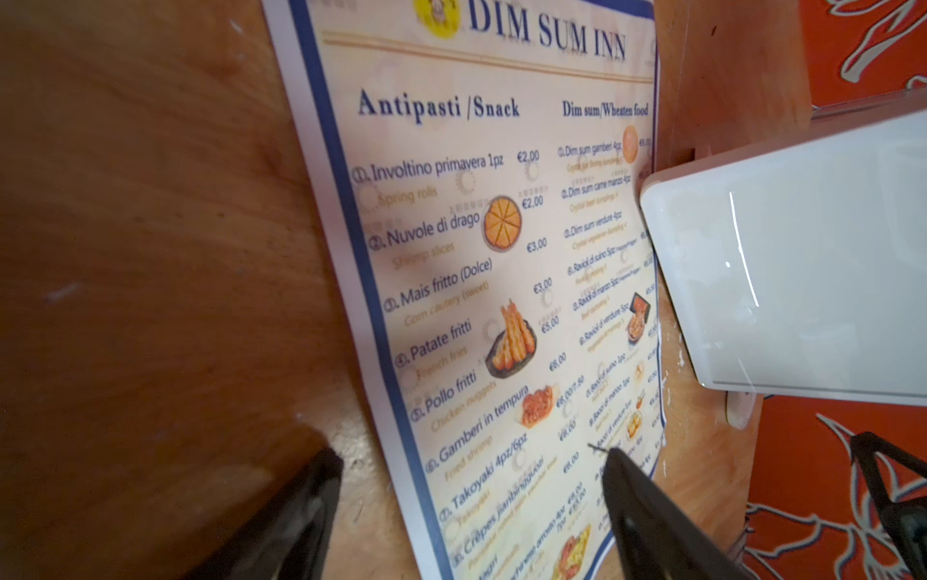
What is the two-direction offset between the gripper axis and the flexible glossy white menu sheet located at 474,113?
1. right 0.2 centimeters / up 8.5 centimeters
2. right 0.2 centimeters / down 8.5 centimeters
1. right 0.2 centimeters / up 8.5 centimeters
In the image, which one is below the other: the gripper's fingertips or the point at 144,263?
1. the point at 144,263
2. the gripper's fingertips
2. the gripper's fingertips
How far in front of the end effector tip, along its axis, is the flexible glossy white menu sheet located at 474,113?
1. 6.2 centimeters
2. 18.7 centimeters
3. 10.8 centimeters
1. 6.2 centimeters
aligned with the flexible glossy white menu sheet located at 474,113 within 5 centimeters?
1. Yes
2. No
2. No
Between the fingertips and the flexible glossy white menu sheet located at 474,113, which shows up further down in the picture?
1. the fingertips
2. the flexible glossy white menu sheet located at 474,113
1. the fingertips
